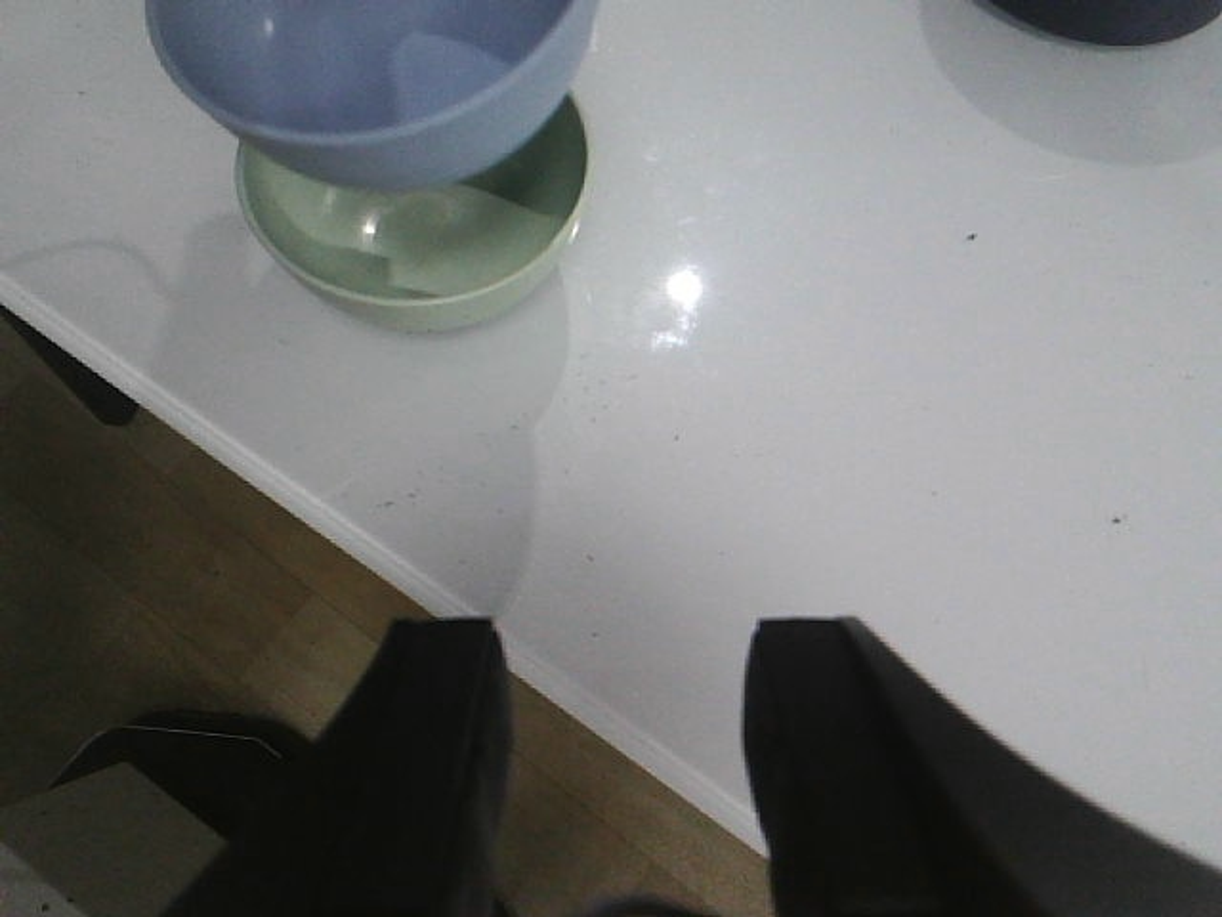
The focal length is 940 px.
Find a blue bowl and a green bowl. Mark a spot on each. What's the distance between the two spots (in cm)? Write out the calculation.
Blue bowl: pixel (367, 94), depth: about 34.1 cm
Green bowl: pixel (430, 258), depth: about 40.1 cm
Difference across the image: about 4.9 cm
Depth difference = 40.1 - 34.1 = 6.0 cm
Distance = sqrt(difference across the image^2 + depth difference^2) = sqrt(4.9^2 + 6.0^2) = 7.7 cm
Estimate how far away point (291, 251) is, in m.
0.358
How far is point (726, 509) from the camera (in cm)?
36.8
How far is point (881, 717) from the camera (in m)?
0.090
